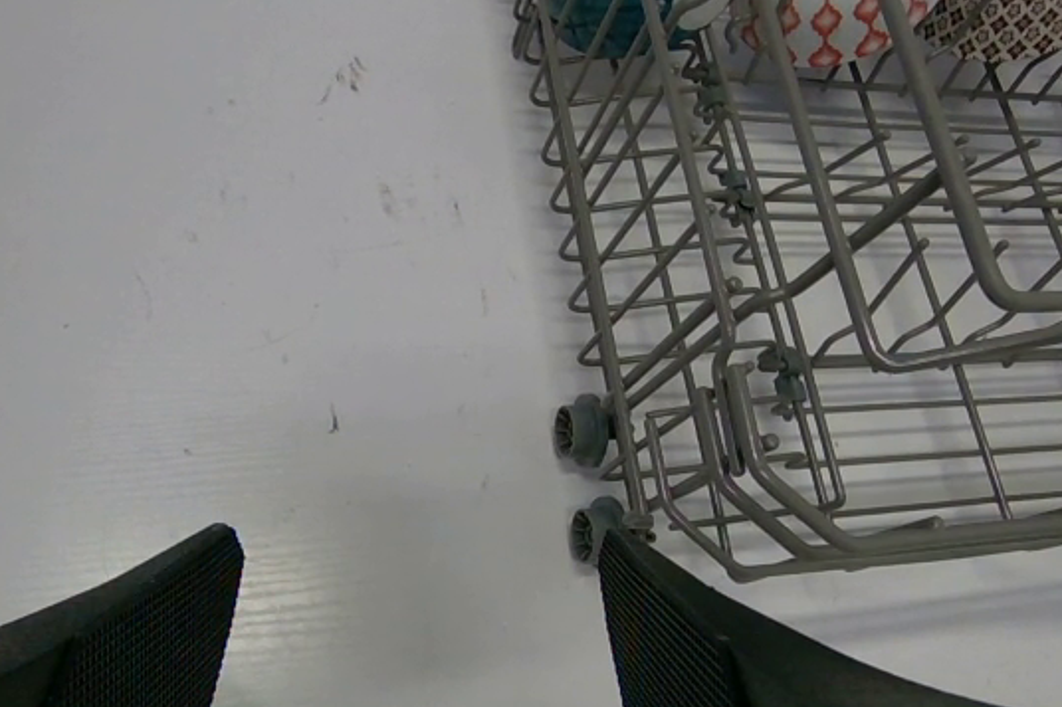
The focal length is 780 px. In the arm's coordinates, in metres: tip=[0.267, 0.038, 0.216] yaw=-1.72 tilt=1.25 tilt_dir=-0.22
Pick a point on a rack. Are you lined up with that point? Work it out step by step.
Rack: pixel (827, 264)
Going straight down, the gripper lands at: (342, 657)
Gap right in the image ≈ 0.123 m
Gap up in the image ≈ 0.095 m
Image right, in the arm's axes = (cos(yaw), sin(yaw)) = (cos(-1.72), sin(-1.72)) = (-0.149, -0.989)
Image up, in the arm's axes = (-sin(yaw), cos(yaw)) = (0.989, -0.149)
Move = gap right × image right + gap up × image up = 0.123 × (-0.149, -0.989) + 0.095 × (0.989, -0.149) = (0.076, -0.136) m
New position = tip + move = (0.267, 0.038) + (0.076, -0.136) = (0.343, -0.098) m
Distance to move = √(0.076² + (-0.136)²) = 0.156 m
Lined up (within 0.02 m)? 0.156 ≥ 0.02, so no
